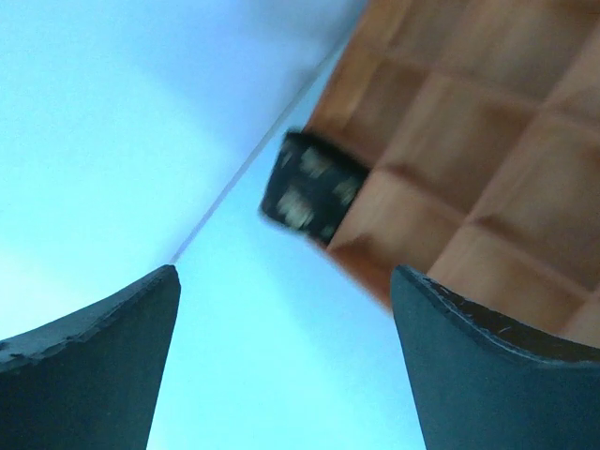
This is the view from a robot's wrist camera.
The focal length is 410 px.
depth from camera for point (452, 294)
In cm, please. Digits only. 11.1
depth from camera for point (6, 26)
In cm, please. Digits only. 27.7
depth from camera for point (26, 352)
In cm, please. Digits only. 7.1
